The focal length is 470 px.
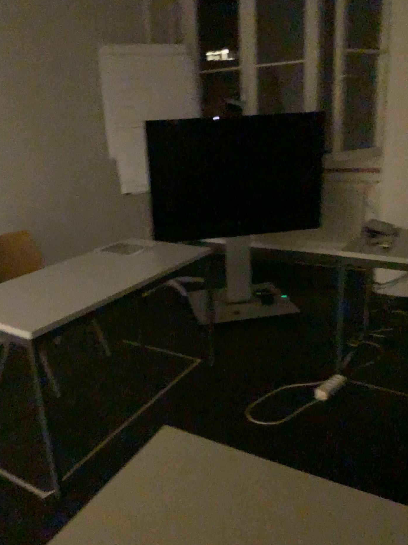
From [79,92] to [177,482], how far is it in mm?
3297

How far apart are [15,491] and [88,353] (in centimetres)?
113

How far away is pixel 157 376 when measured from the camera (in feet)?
9.00

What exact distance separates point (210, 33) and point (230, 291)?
251 centimetres

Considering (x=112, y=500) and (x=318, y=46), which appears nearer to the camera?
(x=112, y=500)

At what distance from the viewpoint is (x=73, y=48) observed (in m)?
3.48

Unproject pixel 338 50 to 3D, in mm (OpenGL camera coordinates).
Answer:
(1053, 1736, -3685)

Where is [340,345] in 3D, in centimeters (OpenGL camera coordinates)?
(86, -46, -300)

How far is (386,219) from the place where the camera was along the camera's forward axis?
11.8ft

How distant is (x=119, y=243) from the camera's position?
2.78 m

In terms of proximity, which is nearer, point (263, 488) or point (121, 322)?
point (263, 488)

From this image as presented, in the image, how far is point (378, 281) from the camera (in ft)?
12.3

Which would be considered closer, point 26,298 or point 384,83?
point 26,298

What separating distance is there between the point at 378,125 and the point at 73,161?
245 centimetres

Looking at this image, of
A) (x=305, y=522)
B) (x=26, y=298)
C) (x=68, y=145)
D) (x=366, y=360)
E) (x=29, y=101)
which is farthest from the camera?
(x=68, y=145)

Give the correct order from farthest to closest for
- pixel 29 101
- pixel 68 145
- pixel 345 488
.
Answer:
pixel 68 145 > pixel 29 101 > pixel 345 488

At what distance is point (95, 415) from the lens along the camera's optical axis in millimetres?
2416

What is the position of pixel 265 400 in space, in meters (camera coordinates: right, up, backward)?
(0.32, -0.66, -2.45)

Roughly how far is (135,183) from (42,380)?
163 centimetres

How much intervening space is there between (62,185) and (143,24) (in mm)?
1737

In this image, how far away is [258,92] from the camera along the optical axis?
14.1 feet

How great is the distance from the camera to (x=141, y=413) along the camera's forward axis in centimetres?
242

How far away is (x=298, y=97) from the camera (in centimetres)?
404
